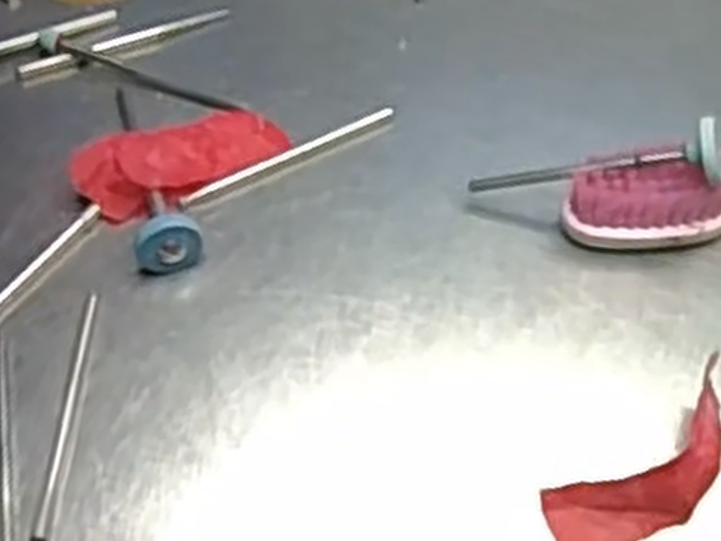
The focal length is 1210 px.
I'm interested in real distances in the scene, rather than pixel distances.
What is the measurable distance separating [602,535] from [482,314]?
42 millimetres

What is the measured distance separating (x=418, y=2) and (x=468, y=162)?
0.041 m

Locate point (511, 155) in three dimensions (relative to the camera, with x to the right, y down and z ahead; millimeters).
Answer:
(28, -22, 227)

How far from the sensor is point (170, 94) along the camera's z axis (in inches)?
9.14

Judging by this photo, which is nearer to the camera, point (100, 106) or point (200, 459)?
point (200, 459)

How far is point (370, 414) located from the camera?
196 millimetres

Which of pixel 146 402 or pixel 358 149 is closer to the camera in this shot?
pixel 146 402

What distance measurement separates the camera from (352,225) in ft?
0.713

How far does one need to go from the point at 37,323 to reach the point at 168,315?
0.88 inches

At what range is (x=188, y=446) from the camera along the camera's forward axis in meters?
0.193

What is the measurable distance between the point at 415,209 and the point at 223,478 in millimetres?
61

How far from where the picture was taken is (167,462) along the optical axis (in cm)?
19.2

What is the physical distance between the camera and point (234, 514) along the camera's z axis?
0.612 feet

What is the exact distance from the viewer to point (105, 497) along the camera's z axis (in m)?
0.188

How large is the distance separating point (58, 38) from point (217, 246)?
5.8cm

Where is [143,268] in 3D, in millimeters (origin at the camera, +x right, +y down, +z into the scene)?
(-38, 0, 208)

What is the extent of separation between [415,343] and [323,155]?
0.142 feet

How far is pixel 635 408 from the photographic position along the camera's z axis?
0.647ft

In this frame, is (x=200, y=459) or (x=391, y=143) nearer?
(x=200, y=459)

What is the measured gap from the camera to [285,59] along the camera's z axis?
0.780 feet

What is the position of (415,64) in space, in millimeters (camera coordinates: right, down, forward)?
(11, -41, 238)
